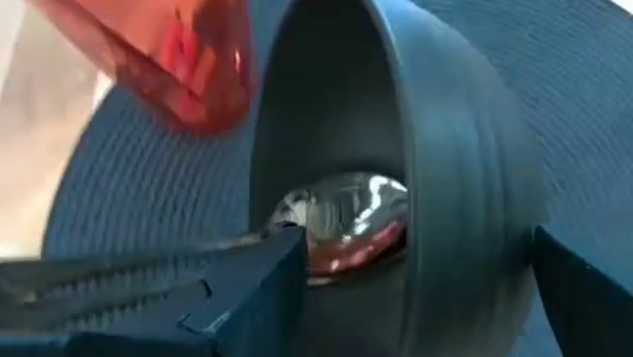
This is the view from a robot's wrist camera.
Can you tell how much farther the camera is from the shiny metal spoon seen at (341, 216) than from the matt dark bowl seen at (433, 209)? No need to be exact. 5 cm.
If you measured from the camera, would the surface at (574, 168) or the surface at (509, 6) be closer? The surface at (574, 168).
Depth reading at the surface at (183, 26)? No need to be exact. 18 cm.
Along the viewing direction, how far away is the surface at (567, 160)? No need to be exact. 24 cm.
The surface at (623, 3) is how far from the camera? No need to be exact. 28 cm.
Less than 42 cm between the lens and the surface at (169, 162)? Yes.
